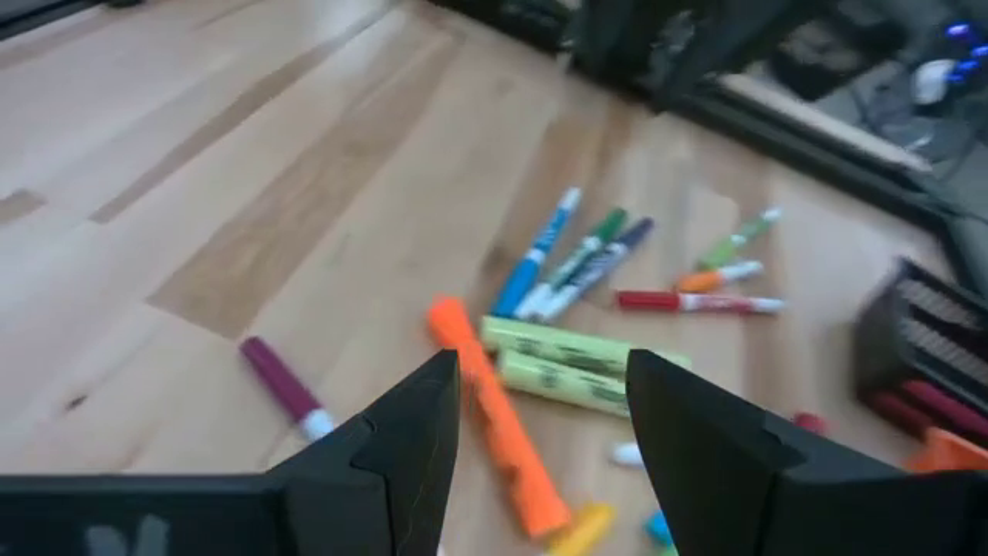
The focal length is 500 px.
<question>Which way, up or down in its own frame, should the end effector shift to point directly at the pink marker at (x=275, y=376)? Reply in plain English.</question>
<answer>For pointing at the pink marker at (x=275, y=376), the required vertical shift in gripper coordinates is down.</answer>
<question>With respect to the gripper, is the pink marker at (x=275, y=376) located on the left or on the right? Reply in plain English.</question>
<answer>From the hand's current position, the pink marker at (x=275, y=376) is to the left.</answer>
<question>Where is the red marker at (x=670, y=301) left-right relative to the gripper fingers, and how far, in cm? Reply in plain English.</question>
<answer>Lining my fingers up with the red marker at (x=670, y=301) takes a sideways move of 10.0 cm to the right.</answer>
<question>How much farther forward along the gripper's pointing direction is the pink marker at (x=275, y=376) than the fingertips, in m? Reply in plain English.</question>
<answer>The remaining forward travel before the fingers are even with the pink marker at (x=275, y=376) is 0.090 m.</answer>
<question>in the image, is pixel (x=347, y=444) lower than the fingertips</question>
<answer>Yes.</answer>
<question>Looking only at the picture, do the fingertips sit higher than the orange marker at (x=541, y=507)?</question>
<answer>Yes.</answer>
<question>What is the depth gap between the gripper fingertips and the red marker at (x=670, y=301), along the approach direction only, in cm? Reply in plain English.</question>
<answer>The fingertips would draw even with the red marker at (x=670, y=301) after a forward move of 19.6 cm.</answer>
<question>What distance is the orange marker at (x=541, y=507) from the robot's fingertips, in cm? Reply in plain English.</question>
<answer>From the end effector fingertips to the orange marker at (x=541, y=507) it is 12.5 cm.</answer>
